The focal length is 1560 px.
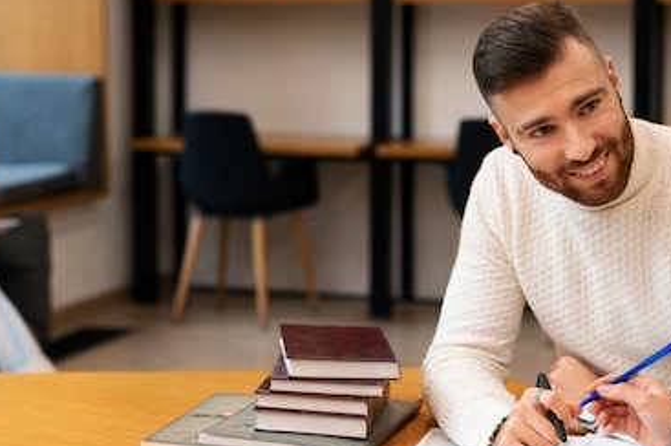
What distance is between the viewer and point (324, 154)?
6.30 meters

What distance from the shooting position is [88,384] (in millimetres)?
2194

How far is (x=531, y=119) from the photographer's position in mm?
1867

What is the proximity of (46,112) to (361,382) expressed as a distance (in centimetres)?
470

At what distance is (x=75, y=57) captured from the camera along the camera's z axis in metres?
6.55

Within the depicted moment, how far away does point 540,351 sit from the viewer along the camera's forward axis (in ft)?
18.6

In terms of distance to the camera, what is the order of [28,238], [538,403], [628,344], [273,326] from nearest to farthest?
[538,403], [628,344], [28,238], [273,326]

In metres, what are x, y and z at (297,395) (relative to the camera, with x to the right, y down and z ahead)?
(-0.05, 0.21, 1.86)

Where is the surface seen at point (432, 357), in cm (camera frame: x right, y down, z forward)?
(13, 18, 206)

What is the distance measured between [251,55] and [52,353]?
6.45 feet

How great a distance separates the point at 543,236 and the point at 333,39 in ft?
16.0

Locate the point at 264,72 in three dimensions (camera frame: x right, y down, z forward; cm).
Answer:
(-32, -68, 701)

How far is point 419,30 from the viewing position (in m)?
6.79

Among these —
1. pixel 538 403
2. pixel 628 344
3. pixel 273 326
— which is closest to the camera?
pixel 538 403

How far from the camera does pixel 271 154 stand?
6345mm

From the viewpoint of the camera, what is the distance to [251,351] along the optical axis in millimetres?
5698

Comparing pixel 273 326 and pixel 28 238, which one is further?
pixel 273 326

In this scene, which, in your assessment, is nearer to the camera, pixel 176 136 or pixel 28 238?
pixel 28 238

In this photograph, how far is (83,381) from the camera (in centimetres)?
222

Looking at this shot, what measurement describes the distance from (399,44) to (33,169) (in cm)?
168

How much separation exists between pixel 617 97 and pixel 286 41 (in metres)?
5.09

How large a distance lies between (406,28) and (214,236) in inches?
51.2

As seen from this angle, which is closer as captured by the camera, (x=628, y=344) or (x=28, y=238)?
(x=628, y=344)
